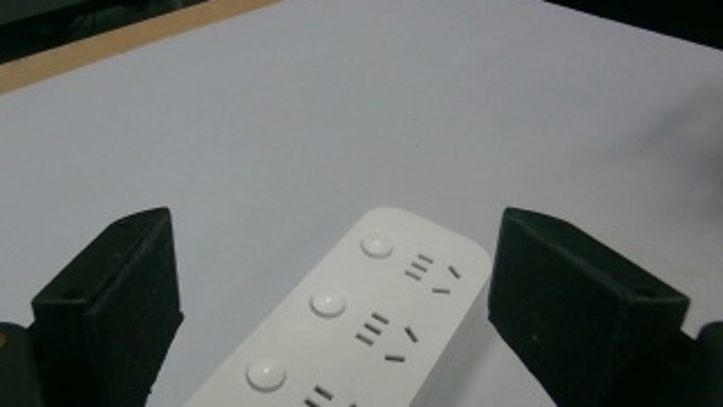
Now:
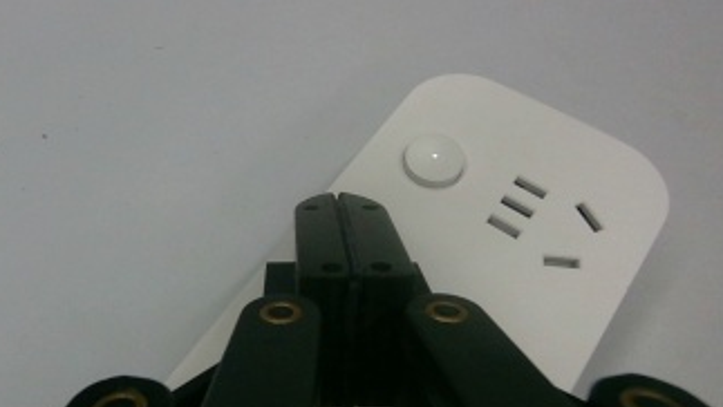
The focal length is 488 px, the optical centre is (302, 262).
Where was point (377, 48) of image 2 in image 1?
[345, 196]
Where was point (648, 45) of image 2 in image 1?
[496, 200]
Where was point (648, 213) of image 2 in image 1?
[482, 270]
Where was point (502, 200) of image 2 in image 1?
[411, 264]
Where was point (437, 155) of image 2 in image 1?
[379, 243]
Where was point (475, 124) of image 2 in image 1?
[398, 229]
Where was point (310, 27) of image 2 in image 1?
[305, 184]
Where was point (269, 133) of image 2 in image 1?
[282, 239]
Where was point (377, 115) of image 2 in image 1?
[346, 231]
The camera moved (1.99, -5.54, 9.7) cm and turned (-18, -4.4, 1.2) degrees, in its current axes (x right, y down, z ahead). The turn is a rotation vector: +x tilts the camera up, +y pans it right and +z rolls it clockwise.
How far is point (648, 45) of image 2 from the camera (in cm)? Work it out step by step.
Match in image 1: (496, 200)
Lens distortion: small
Corrected for the turn = (496, 200) rotated by (18, 4.4, -1.2) degrees = (560, 21)
Disparity in x = 560 - 648 = -88 px
Pixels from centre = 560 - 302 = 258 px
Depth = (focal length * move right - pixels from centre * move ahead) / disparity = (488 * 1.99 - 258 * 9.7) / (-88) = (971.12 - 2502.6) / (-88) = -1531.48 / (-88) = 17.4 cm
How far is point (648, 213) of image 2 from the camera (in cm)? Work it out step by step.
Match in image 1: (482, 270)
Lens distortion: small
Corrected for the turn = (482, 270) rotated by (18, 4.4, -1.2) degrees = (535, 105)
Disparity in x = 535 - 648 = -113 px
Pixels from centre = 535 - 302 = 233 px
Depth = (focal length * move right - pixels from centre * move ahead) / disparity = (488 * 1.99 - 233 * 9.7) / (-113) = (971.12 - 2260.1) / (-113) = -1288.98 / (-113) = 11.4 cm
